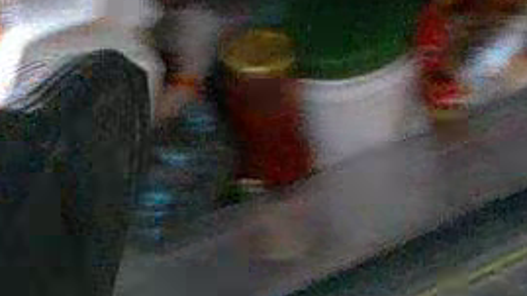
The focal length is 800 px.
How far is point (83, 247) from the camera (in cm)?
8.0
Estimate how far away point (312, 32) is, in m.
0.475
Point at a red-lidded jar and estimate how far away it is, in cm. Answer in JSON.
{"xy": [263, 102], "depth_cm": 45.5}
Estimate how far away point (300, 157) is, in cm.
48.4
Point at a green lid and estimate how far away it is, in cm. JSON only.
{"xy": [355, 59], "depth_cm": 47.5}
